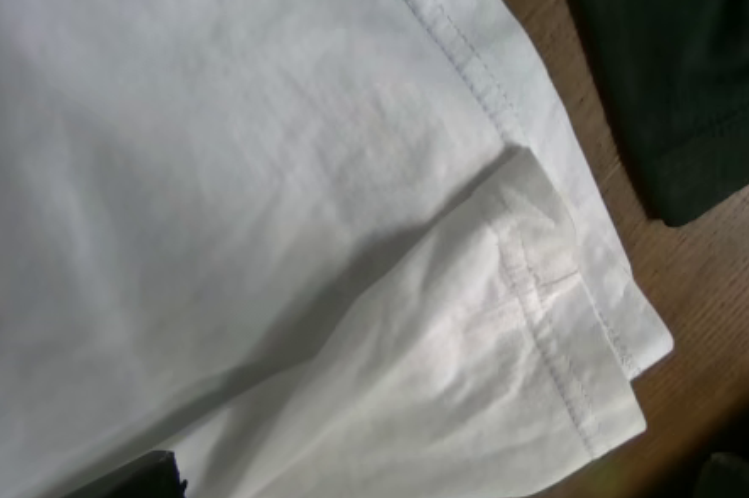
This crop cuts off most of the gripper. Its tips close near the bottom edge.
* **wrist frame vert delta from the gripper's centerline to the white cloth @ (265, 268) (inches):** up 0.2
* **lateral correction for the white cloth @ (265, 268) (inches):** left 2.1
* **the dark cloth @ (743, 60) approach depth from fingertips (inches):** 3.4
* **Up/down (gripper camera) from the gripper axis to the dark cloth @ (743, 60):** up
* **the dark cloth @ (743, 60) left or right of hand:** right
* **the white cloth @ (265, 268) offset from fingertips along pointing direction (inches):** 3.1
